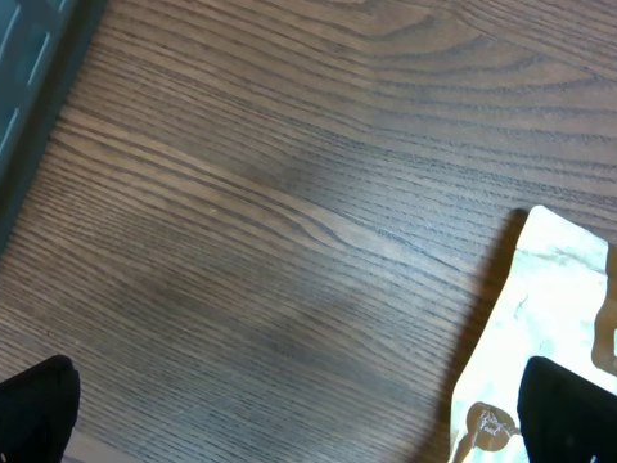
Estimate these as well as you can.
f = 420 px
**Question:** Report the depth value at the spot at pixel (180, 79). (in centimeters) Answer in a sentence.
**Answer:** Looking through the camera, the spot at pixel (180, 79) is about 23.2 centimetres away.

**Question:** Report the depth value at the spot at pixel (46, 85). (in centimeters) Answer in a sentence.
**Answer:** Looking through the camera, the spot at pixel (46, 85) is about 20.1 centimetres away.

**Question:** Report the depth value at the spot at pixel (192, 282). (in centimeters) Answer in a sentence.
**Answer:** Looking through the camera, the spot at pixel (192, 282) is about 22.5 centimetres away.

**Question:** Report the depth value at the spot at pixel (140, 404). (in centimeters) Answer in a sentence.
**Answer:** Looking through the camera, the spot at pixel (140, 404) is about 22.1 centimetres away.

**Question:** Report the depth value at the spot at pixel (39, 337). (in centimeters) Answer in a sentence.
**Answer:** Looking through the camera, the spot at pixel (39, 337) is about 22.3 centimetres away.

